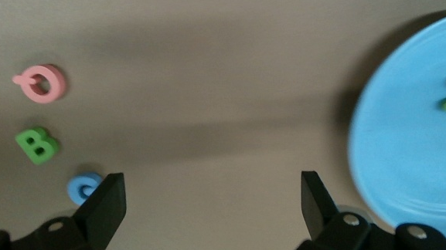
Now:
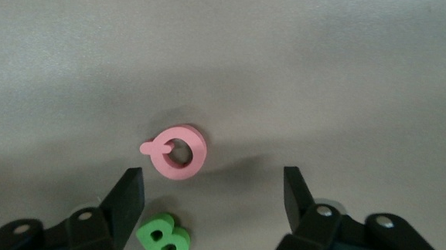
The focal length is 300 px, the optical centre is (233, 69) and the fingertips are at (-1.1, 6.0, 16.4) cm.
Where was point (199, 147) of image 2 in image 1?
[55, 81]
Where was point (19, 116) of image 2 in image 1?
out of view
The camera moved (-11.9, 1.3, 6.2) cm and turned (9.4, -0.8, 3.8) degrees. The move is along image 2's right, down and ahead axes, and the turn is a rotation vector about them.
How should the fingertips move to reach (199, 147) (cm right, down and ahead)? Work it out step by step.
In image 1: (55, 81)
Lens distortion: small
With the camera's turn undone = (55, 81) rotated by (-9.4, 0.8, -3.8) degrees = (59, 143)
Parallax in x = 59 - 199 = -140 px
Pixels from centre = 59 - 233 = -174 px
Depth = (focal length * move right - pixels from centre * move ahead) / parallax = (300 * (-11.9) - (-174) * 6.2) / (-140) = (-3570 - (-1078.8)) / (-140) = -2491.2 / (-140) = 17.8 cm
Right of the camera = (x - centre x) * depth / focal length = (199 - 233) * 17.8 / 300 = -2.0 cm
Down from the camera = (y - centre y) * depth / focal length = (147 - 69) * 17.8 / 300 = 4.6 cm
From the fingertips = (right, down, depth) - fingertips = (-2.0, 4.6, 17.8) - (-1.1, 6.0, 16.4) = (-0.9, -1.4, 1.4) cm
Between the fingers? no
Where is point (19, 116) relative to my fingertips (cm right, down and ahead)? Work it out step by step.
In image 1: out of view, so can't triangulate
Depth: about 18.7 cm
Right of the camera: about -13.5 cm
Down from the camera: about 3.0 cm
From the fingertips = (right, down, depth) - fingertips = (-13.5, 3.0, 18.7) - (-1.1, 6.0, 16.4) = (-12.4, -3.0, 2.3) cm
Between the fingers? no
